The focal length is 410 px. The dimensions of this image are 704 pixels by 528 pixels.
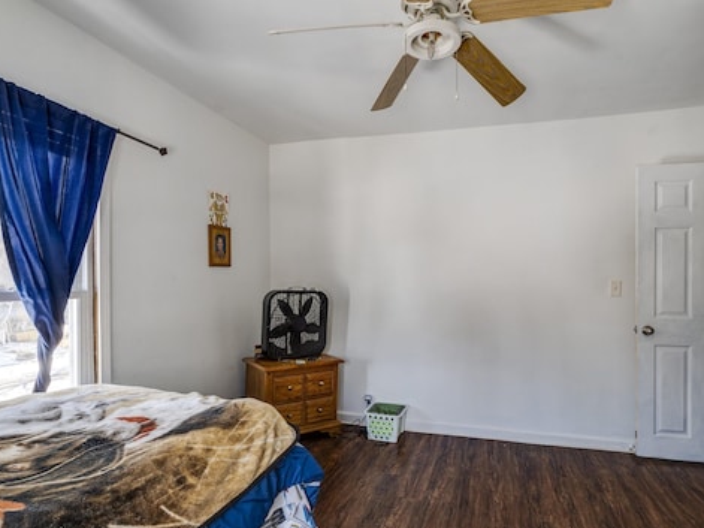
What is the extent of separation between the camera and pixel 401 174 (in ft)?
11.1

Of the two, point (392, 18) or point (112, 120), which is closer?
point (392, 18)

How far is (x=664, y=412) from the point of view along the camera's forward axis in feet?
8.57

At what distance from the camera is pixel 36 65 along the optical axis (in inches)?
76.0

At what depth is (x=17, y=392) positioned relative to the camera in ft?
6.07

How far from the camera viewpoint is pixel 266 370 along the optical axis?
9.52 ft

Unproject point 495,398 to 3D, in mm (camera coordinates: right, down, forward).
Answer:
(1110, 1040, 3059)

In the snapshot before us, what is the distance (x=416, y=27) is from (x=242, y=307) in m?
2.46

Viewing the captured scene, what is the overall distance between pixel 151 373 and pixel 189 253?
781 mm

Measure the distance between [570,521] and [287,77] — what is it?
2869 mm

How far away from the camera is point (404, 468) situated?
8.48 feet

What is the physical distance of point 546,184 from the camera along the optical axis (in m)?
3.03

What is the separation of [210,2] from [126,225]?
47.6 inches

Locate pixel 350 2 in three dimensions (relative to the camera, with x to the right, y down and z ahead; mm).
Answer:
(-1, -1107, 1804)

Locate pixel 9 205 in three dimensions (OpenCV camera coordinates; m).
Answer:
(-1.36, -0.23, 1.73)

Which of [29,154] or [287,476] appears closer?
[287,476]

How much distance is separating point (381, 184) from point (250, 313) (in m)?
1.52

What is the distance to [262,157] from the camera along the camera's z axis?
3.67 meters

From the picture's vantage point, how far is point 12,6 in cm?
184

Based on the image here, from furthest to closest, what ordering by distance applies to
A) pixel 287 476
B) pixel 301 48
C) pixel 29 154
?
pixel 301 48 > pixel 29 154 > pixel 287 476

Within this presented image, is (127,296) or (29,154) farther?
(127,296)

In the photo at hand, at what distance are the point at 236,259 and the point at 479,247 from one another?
1893 millimetres

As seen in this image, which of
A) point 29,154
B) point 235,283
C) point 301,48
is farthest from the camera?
point 235,283
